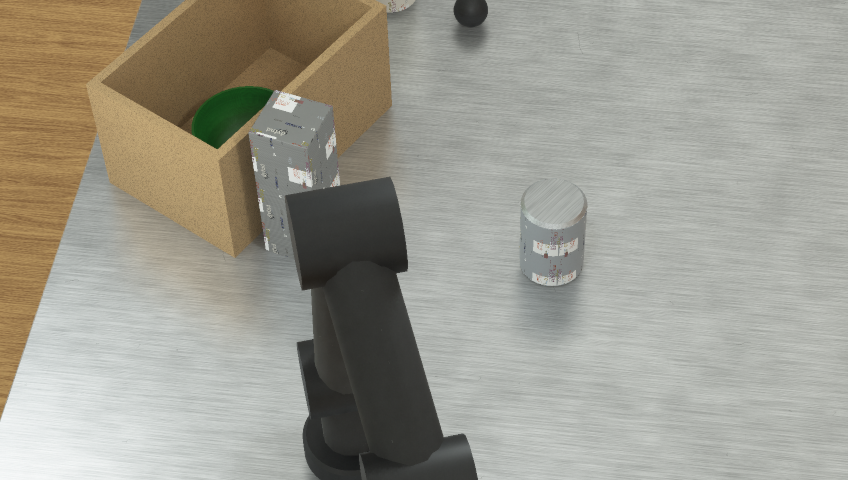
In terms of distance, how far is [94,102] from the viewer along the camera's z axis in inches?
82.08

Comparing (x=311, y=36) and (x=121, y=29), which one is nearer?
(x=311, y=36)

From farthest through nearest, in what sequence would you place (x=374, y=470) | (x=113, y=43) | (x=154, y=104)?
(x=113, y=43) → (x=154, y=104) → (x=374, y=470)

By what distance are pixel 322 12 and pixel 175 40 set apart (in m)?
0.184

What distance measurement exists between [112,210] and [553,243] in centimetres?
53.9

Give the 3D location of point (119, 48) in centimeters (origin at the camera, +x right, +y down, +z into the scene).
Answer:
(-54.4, -34.2, 324.9)

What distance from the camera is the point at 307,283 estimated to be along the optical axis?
4.808 feet

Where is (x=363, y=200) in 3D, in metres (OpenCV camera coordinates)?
(-0.049, -0.032, 1.460)

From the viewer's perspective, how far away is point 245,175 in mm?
2052

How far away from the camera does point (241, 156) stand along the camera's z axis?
6.644 ft

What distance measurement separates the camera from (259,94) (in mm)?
2223

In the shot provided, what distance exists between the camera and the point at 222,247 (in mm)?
2123

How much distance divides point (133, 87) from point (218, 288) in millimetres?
258

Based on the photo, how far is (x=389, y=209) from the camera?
1.456m

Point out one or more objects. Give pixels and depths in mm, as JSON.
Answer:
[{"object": "can", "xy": [552, 232], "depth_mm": 2003}, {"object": "box", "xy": [291, 159], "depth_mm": 1975}]

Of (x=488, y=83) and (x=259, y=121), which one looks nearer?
(x=259, y=121)

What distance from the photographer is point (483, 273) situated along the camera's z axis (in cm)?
209.6

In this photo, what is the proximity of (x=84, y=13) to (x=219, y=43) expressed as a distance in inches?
45.21
